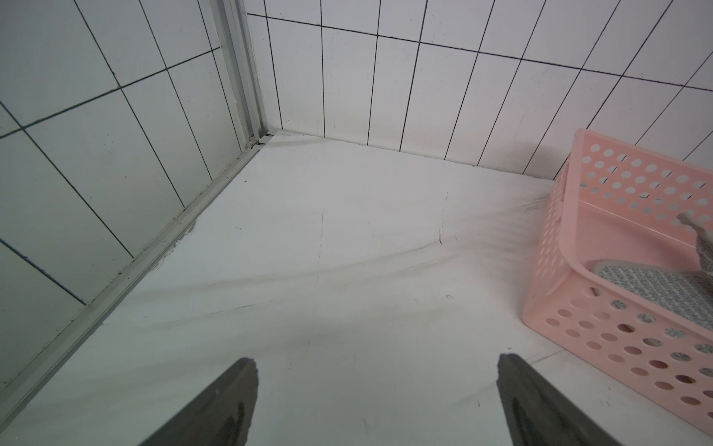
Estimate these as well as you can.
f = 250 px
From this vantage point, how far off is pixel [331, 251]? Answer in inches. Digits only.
9.8
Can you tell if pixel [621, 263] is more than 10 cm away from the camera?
Yes.
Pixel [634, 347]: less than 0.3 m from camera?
Yes.
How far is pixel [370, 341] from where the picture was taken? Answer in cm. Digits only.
19.3
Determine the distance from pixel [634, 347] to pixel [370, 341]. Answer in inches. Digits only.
7.1
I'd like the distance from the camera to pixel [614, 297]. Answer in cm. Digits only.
15.2
